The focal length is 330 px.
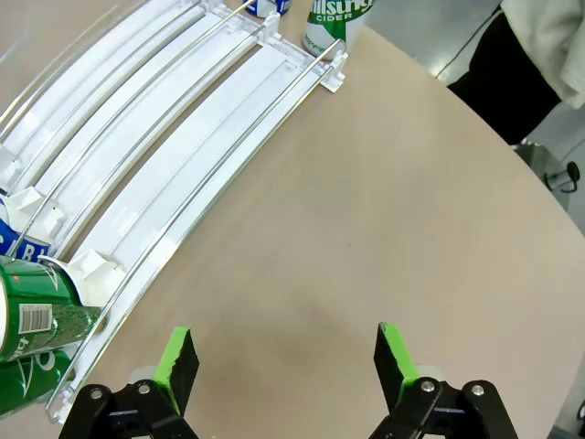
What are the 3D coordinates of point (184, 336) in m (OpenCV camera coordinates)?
(-0.044, 0.043, 0.124)

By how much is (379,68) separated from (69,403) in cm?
42.2

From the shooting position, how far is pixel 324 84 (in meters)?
0.29

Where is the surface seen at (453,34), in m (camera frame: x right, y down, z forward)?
(0.961, -1.166, 1.595)

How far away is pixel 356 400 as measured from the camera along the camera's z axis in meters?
0.24

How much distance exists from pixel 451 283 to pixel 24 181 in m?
0.40

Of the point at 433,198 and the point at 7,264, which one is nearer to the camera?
the point at 7,264

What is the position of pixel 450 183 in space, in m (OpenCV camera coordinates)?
(0.153, -0.044, 0.299)

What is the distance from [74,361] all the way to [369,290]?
0.24 meters

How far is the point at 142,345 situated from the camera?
0.741ft

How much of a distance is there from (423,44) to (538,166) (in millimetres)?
966

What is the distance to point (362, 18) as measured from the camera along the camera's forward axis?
0.25m

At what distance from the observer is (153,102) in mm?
259

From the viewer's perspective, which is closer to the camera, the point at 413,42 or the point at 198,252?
the point at 198,252

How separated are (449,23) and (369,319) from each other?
6.896 ft

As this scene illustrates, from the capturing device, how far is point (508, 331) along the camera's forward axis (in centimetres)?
28.2

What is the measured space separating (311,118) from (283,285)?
5.81 inches

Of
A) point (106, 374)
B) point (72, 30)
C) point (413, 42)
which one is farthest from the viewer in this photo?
point (413, 42)

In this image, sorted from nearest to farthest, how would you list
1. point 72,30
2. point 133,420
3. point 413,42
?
1. point 133,420
2. point 72,30
3. point 413,42

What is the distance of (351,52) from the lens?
31.1 cm

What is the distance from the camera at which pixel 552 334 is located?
0.29 meters

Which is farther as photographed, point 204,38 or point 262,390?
point 204,38

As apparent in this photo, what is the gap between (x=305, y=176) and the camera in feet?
0.90
